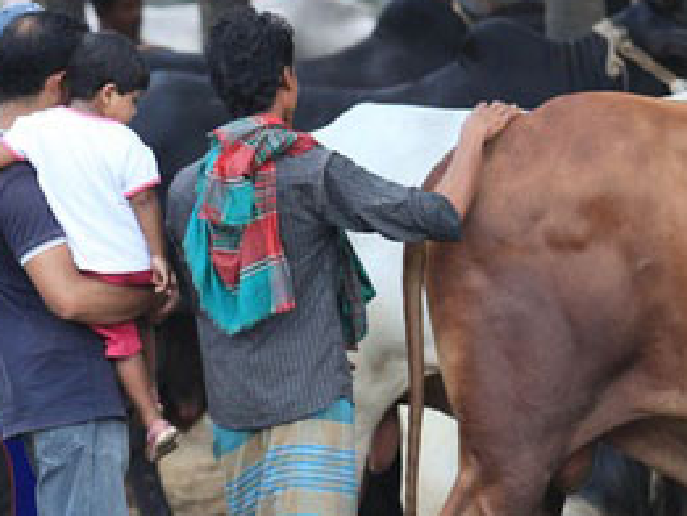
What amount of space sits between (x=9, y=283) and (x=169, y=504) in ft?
25.4

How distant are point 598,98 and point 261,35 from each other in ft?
4.62

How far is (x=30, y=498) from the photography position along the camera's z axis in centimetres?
1169

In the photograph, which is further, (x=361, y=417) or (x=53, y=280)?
(x=361, y=417)

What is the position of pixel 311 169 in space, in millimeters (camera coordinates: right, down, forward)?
(-70, -196, 10910)

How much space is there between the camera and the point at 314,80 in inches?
760

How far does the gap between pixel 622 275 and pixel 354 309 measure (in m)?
0.78

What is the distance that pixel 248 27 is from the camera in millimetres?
10991

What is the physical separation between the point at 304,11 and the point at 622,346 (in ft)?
47.3

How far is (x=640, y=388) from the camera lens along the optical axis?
1177cm

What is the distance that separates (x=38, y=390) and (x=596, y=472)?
5352 millimetres

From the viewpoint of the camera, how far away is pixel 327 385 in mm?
10997

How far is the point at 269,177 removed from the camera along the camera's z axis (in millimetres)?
10909

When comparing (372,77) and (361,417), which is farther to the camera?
(372,77)

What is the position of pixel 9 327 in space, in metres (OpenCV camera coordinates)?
(-0.77, 0.16, 11.32)

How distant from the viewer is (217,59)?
437 inches

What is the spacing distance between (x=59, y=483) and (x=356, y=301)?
2.62 ft

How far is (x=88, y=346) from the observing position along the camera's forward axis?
11228 mm

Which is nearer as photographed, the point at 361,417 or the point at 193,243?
the point at 193,243

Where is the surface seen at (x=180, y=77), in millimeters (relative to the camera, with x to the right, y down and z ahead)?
(-567, -626, 17053)

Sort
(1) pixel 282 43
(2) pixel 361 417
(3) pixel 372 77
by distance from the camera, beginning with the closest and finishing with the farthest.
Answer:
(1) pixel 282 43 → (2) pixel 361 417 → (3) pixel 372 77

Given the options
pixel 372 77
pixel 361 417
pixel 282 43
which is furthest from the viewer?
pixel 372 77

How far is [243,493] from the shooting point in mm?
11210
